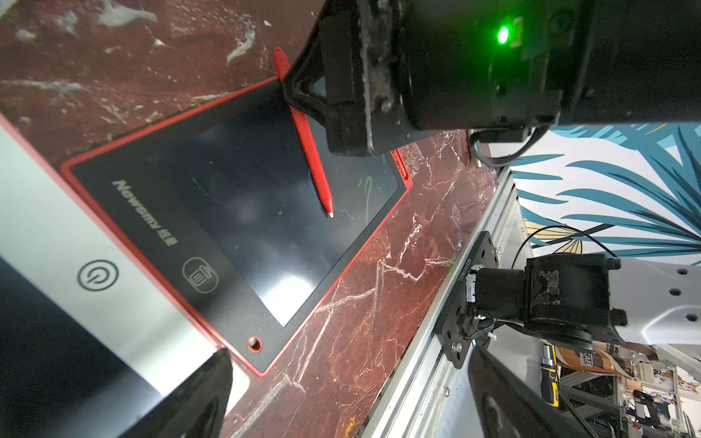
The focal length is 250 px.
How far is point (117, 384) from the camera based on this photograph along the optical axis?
111 millimetres

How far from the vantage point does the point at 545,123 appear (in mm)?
86

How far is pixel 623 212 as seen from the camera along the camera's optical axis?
0.456 m

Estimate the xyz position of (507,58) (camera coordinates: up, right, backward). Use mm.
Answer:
(48, 50, -78)

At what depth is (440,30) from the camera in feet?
0.285

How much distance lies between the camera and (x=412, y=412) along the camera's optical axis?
0.828 feet

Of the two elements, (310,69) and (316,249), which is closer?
(310,69)

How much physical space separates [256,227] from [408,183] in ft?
0.573

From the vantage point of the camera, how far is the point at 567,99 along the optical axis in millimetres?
76

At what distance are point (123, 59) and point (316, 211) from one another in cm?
13.1

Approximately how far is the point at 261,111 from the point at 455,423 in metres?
0.384

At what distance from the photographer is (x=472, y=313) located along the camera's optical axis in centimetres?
32.7

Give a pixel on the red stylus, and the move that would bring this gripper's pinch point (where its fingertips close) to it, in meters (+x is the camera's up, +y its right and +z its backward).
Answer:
(308, 143), offset (0.104, -0.032, -0.093)

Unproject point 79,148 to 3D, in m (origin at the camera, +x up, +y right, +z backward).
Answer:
(0.030, -0.123, -0.111)

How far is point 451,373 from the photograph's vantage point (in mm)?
303

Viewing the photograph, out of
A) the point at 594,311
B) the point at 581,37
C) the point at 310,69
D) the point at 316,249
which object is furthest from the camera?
the point at 594,311

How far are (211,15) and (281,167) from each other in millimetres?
95

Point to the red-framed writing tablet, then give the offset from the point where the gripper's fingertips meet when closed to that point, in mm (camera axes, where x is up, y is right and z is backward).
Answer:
(170, 227), offset (46, -94, -33)

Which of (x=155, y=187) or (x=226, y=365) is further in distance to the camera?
(x=155, y=187)
